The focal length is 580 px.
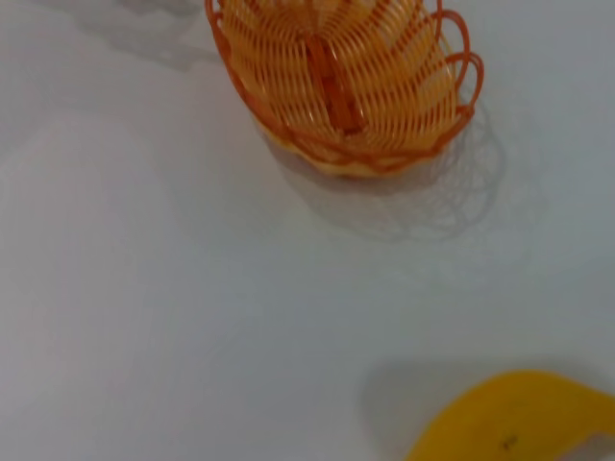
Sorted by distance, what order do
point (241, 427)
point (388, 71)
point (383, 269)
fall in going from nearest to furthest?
point (241, 427), point (383, 269), point (388, 71)

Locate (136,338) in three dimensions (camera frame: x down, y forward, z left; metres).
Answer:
(0.046, 0.250, 0.075)

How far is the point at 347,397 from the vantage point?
0.785 feet

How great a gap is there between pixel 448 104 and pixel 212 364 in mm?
168

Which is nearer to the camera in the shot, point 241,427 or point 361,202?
point 241,427

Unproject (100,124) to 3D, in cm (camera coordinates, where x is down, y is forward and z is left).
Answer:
(-5.8, 31.5, 11.4)

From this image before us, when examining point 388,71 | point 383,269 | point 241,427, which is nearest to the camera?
point 241,427

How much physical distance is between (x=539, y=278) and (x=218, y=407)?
0.16 meters

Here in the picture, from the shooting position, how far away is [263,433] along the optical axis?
23.1cm

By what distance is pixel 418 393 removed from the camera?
24.1 centimetres

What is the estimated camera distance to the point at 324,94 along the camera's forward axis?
0.32m

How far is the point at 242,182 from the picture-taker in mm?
297

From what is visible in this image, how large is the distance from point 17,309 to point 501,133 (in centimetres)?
25.6

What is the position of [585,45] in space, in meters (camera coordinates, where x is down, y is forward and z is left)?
(-0.114, 0.361, -0.167)

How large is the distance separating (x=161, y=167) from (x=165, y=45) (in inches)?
3.65

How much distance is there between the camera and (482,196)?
297 millimetres

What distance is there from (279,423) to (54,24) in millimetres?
277

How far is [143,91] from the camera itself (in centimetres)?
32.9

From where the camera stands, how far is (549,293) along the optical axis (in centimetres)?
26.8

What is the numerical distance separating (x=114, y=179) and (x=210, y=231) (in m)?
0.06

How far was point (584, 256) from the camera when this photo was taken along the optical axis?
279 millimetres

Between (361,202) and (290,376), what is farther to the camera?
(361,202)

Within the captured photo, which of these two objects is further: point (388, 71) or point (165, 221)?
point (388, 71)
